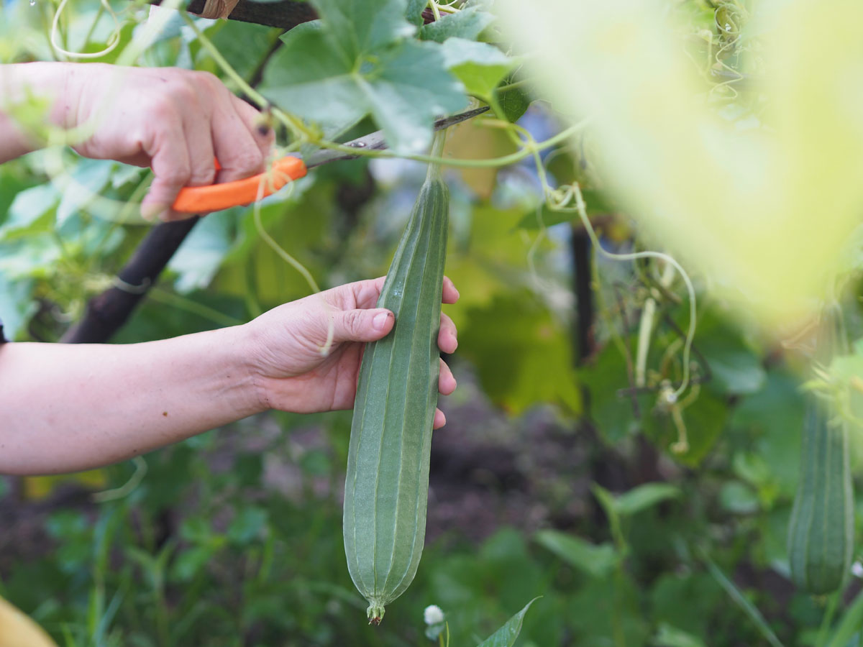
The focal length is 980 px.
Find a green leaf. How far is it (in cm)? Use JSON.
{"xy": [363, 86], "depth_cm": 56.9}
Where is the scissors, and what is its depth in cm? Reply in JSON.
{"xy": [285, 173], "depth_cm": 69.8}
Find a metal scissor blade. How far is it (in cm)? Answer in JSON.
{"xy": [380, 141], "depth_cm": 71.6}
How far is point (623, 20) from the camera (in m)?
0.434
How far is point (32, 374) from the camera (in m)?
0.939
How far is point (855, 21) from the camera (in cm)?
40.0
